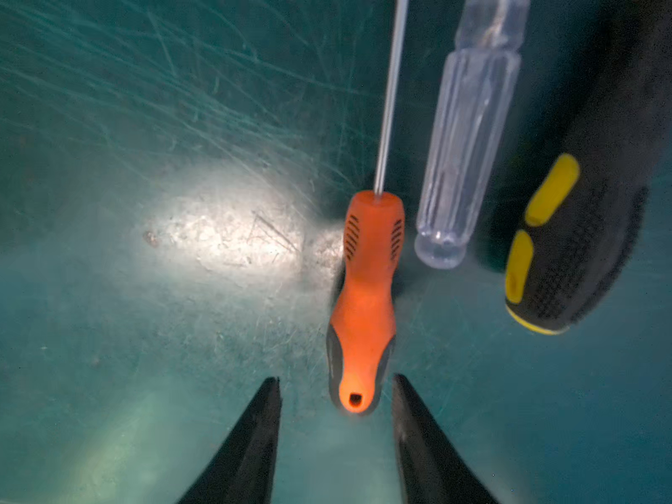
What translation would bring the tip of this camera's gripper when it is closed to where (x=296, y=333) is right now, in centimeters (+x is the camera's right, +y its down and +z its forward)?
(-1.6, -1.4, 3.2)

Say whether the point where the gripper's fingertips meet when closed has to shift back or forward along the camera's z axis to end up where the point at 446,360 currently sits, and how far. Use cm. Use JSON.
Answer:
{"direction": "forward", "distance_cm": 3.6}

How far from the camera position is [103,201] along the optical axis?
100 millimetres

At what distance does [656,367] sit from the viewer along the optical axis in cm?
12.9

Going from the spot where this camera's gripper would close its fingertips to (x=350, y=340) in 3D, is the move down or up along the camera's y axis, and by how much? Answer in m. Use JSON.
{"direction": "up", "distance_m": 0.020}

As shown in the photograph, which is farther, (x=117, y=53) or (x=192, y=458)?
(x=192, y=458)

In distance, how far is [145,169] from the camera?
93mm

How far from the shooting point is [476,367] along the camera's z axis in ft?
0.440

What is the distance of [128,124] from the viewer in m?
0.086

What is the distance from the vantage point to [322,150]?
0.088 metres

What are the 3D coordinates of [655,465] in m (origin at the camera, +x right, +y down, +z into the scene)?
(0.179, 0.112, 0.167)

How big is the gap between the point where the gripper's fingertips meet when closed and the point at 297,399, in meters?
0.064

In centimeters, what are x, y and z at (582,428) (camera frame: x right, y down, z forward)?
(12.8, 8.6, 15.3)

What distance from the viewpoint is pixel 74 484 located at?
220mm

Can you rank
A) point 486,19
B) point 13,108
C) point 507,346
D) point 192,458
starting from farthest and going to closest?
point 192,458, point 507,346, point 13,108, point 486,19

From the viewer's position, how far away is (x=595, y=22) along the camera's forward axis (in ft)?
0.234

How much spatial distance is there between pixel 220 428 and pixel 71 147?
15.4 centimetres

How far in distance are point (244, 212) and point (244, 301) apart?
0.039 meters

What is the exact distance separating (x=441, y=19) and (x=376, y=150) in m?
0.033

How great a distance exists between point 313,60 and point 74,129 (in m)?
0.080

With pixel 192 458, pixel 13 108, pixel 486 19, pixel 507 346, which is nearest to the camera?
pixel 486 19

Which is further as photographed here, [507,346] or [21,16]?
[507,346]

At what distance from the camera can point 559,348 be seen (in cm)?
12.6

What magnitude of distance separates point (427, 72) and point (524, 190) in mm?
47

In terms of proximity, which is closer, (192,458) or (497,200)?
(497,200)

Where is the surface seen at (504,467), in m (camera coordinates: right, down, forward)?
(0.101, 0.121, 0.176)

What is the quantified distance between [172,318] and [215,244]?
4.7 cm
